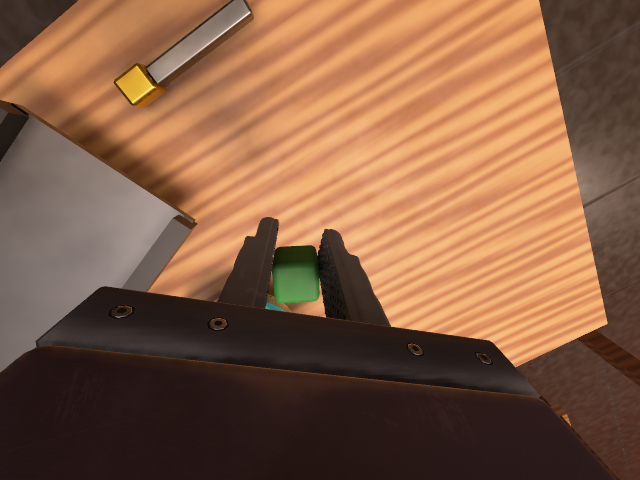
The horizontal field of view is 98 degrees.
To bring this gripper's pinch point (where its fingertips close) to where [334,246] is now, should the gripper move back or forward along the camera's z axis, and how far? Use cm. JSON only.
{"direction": "back", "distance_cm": 2.8}

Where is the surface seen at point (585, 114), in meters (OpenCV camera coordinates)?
(1.048, -0.495, 1.092)

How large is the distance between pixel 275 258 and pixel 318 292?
0.110 ft

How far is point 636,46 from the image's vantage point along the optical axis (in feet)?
3.33

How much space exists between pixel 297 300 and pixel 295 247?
34 mm

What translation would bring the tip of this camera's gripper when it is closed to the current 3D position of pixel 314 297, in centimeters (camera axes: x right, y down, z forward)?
(1.1, 3.5, -1.7)

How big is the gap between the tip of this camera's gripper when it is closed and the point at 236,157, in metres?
0.17

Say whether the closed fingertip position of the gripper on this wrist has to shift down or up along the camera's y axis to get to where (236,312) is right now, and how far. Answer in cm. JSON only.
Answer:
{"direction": "down", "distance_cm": 1.8}

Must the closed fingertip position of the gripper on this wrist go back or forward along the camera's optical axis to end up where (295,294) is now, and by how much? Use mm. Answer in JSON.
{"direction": "back", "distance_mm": 19}

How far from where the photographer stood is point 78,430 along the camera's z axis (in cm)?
3.9

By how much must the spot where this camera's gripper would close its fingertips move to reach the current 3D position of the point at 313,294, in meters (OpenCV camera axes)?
(0.010, 0.033, -0.018)

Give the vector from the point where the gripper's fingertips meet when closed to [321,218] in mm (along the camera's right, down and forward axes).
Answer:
(16, -27, 156)

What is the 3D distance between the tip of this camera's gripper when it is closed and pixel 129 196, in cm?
17.8

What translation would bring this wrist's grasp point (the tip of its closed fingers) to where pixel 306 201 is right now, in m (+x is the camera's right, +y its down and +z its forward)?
(-0.002, -0.046, 0.147)

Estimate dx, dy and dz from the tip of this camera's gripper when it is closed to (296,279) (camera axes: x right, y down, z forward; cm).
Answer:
(0.1, 2.3, -2.3)

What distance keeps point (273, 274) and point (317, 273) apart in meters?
0.03

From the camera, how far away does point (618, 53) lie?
101.8cm

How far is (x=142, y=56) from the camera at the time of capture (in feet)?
0.87

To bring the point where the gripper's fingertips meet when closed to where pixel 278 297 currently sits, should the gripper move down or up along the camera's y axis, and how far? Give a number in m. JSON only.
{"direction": "down", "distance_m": 0.035}

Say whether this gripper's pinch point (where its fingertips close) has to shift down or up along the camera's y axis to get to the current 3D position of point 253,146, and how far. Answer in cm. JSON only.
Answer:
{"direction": "up", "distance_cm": 10.3}
